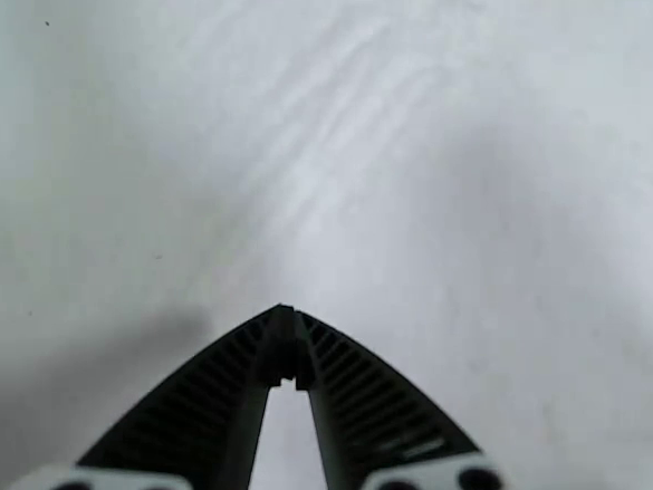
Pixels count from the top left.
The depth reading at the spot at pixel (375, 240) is 6.2 inches.
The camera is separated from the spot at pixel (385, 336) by 6.1 inches.
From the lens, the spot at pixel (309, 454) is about 5.7 inches away.
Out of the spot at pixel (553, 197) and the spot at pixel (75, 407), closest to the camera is the spot at pixel (75, 407).
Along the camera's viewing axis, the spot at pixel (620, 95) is 6.9 inches out.
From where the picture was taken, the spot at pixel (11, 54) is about 6.0 inches away.
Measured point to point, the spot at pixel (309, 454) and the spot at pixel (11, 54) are 5.9 inches apart.
